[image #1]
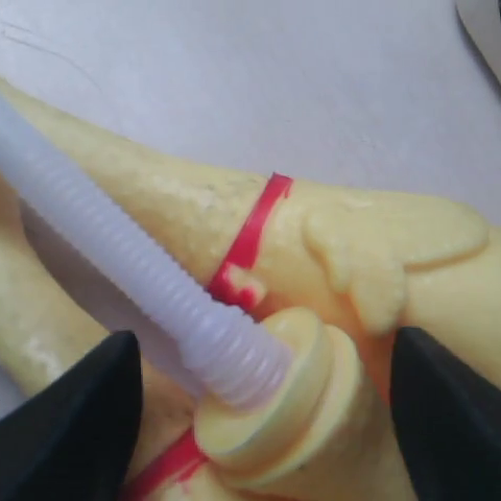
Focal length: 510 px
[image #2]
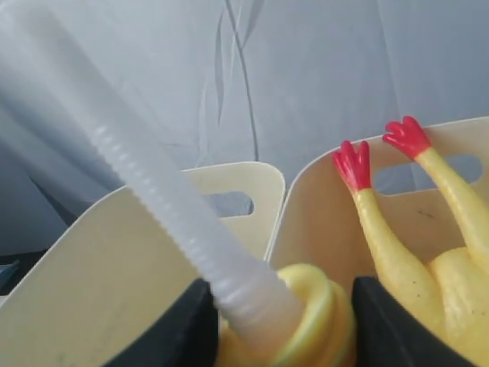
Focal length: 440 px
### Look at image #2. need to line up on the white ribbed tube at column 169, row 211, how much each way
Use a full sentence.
In its own frame, the gripper should go toward the white ribbed tube at column 169, row 211 by 1.0 inches to the left and 1.3 inches up.

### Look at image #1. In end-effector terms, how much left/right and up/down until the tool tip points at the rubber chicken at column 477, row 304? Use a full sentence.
Aiming the tool tip at the rubber chicken at column 477, row 304 without moving forward requires 2.0 inches to the right and 0.4 inches up.

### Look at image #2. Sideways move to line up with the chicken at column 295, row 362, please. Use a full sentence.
Measured left/right from the fingertips, the chicken at column 295, row 362 sits 0.1 inches to the right.

